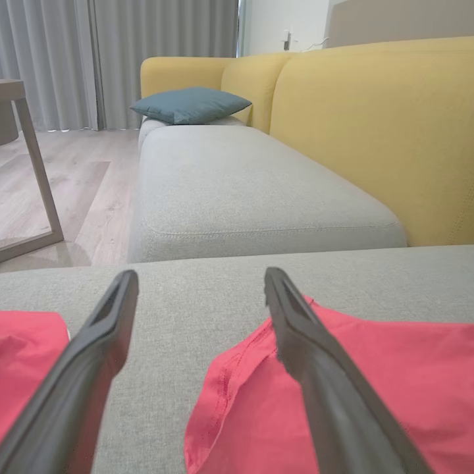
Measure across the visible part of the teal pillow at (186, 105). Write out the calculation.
True span ≈ 63.3 cm
Edges: (131, 105), (248, 105)
Span in pixels = 248 - 131 = 117 px
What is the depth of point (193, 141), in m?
1.14
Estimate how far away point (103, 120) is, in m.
3.47
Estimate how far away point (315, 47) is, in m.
1.70
